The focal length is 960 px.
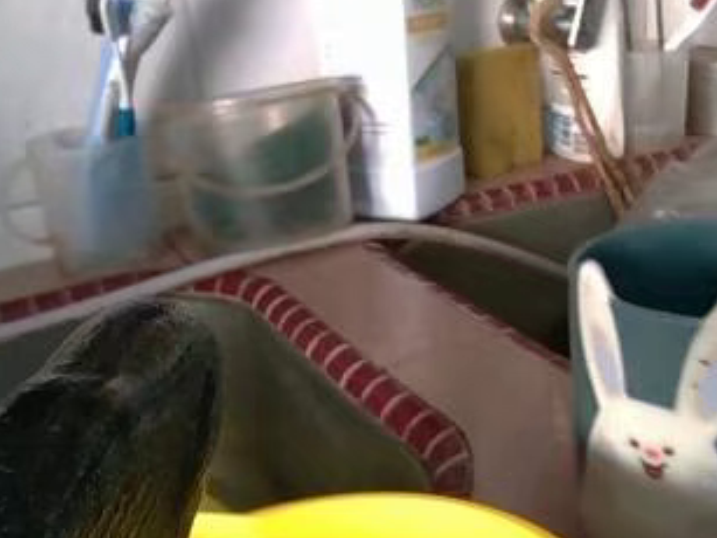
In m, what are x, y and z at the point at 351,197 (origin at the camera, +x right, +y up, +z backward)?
(-0.003, 0.045, -0.596)

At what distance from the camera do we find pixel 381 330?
0.468 m

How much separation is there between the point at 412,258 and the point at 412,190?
0.044 m

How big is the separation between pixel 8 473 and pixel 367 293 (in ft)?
1.464

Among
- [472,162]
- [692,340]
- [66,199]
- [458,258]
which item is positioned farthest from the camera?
[472,162]

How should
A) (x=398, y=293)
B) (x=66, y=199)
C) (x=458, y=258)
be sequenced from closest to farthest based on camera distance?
1. (x=398, y=293)
2. (x=66, y=199)
3. (x=458, y=258)

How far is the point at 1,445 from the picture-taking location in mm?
72

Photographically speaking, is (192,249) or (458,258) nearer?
(192,249)

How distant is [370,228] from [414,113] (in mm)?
79

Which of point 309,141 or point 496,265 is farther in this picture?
point 496,265

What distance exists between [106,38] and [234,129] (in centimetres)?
8.3

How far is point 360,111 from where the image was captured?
1.993 ft

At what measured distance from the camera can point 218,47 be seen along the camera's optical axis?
638 millimetres

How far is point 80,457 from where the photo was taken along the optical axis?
0.071m

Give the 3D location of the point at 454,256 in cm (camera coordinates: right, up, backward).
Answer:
(6.6, 0.9, -63.5)

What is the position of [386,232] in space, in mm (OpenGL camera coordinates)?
(19, 23, -599)

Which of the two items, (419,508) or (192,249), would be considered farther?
(192,249)

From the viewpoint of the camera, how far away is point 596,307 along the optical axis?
24.4 centimetres

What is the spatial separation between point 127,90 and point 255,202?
0.312 ft

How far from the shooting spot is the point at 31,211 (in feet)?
2.009

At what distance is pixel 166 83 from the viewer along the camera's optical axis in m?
0.629

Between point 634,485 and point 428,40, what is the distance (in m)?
0.407

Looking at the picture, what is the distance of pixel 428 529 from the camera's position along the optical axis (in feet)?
0.746
